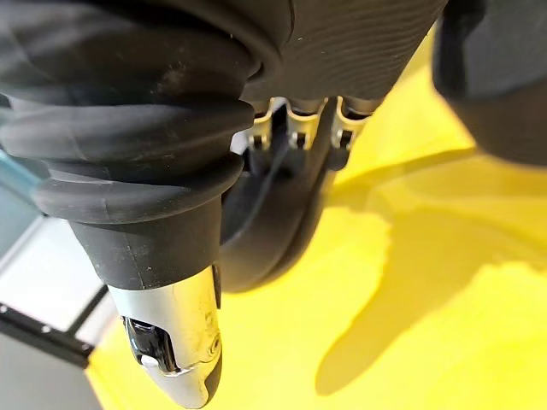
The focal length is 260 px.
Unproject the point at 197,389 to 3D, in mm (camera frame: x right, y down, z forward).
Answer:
(-25, 62, 91)

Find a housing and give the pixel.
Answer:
(264, 231)

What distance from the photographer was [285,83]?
0.079 metres

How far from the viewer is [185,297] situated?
7.4cm

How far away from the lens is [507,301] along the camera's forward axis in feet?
0.420

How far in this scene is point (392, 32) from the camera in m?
0.064

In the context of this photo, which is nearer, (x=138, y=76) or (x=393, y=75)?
(x=138, y=76)

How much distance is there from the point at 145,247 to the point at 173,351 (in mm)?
40

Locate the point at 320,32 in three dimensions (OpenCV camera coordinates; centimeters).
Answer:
(1.3, -4.4, 6.2)

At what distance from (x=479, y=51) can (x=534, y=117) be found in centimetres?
3.4

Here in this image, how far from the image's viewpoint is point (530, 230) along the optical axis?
13.8 cm

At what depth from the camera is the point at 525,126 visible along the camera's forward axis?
102 millimetres

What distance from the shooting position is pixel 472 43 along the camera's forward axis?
0.349 ft

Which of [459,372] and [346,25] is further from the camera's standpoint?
[459,372]

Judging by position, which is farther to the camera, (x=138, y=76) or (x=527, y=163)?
(x=527, y=163)

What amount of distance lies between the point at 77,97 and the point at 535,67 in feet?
0.460

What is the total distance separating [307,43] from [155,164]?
0.157 ft

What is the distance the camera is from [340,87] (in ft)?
0.276
